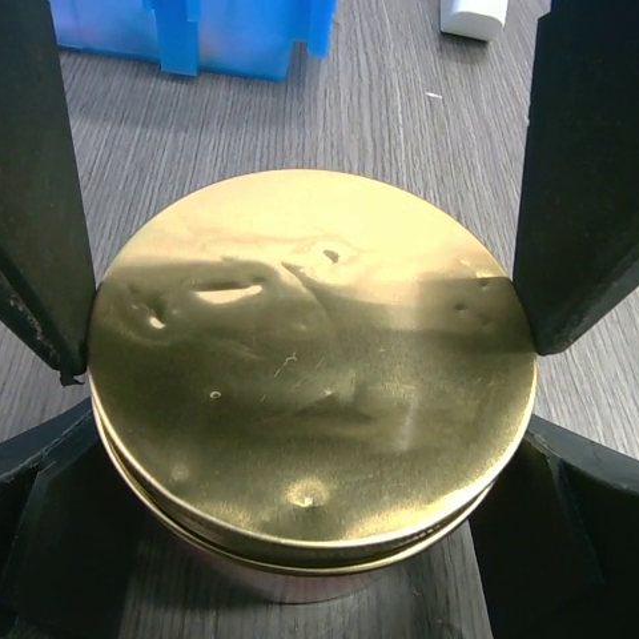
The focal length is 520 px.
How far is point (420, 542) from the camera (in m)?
0.081
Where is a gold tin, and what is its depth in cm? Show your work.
Location: (312, 356)
Endpoints: (155, 217), (460, 521)
Apparent span = √((460 - 155)² + (521 - 217)²) = 431 px
Actual span ≈ 7.9 cm
Depth = focal length × actual span / apparent span = 520 × 7.9 / 431 = 9.5 cm
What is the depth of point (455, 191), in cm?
22.4
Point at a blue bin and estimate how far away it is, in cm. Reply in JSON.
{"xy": [220, 36], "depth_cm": 23.0}
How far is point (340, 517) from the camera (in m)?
0.075
